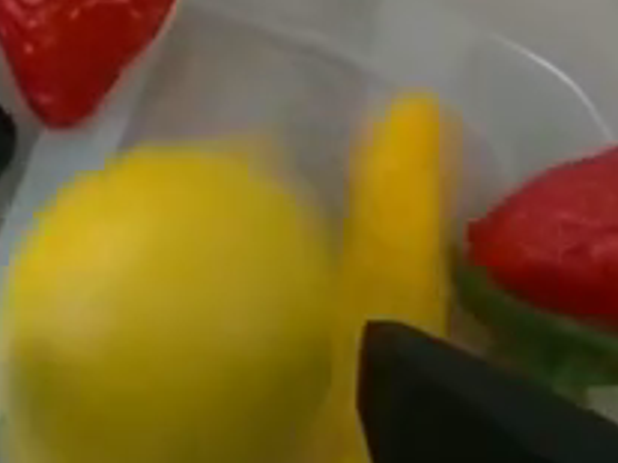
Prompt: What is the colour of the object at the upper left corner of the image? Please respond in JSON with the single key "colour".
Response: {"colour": "red"}

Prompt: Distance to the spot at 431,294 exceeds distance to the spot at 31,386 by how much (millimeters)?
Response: 26

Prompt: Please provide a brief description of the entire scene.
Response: The photograph is a blurred close-up of a large, rounded yellow object beside an elongated yellow-orange one. Red objects appear at the upper left and on the right, with something green beneath the one on the right. A dark shape intrudes from the lower right, and the background is pale grey with a curved, shiny edge.

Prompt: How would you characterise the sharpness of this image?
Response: Blurry and lacking fine detail.

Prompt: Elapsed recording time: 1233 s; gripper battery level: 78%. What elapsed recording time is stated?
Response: The stated elapsed recording time is 1233 s.

